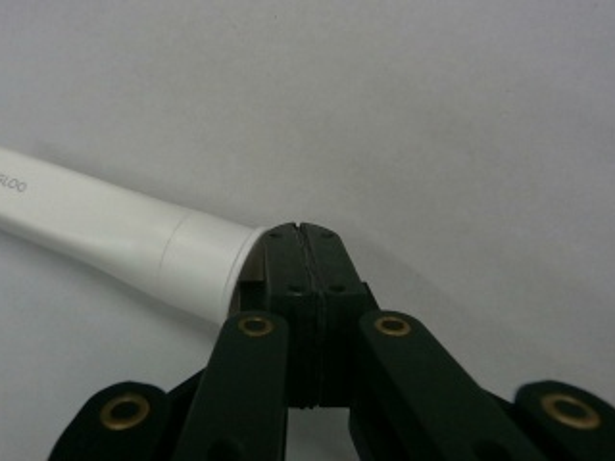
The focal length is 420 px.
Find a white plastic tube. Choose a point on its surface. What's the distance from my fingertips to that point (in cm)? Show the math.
Where the fingertips would meet: pixel (293, 262), depth ≈ 11.2 cm
White plastic tube: pixel (98, 231), depth ≈ 9.9 cm
Forward = object depth - fingertip depth = 9.9 - 11.2 = -1.3 cm
Right of the fingertips ≈ -4.7 cm
Down from the fingertips ≈ -0.8 cm
Straight-line distance = √(forward² + right² + down²) = √((-1.3)² + (-4.7)² + (-0.8)²) = 4.9 cm
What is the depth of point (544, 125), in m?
0.126
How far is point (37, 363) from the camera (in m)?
0.109
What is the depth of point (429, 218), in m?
0.117
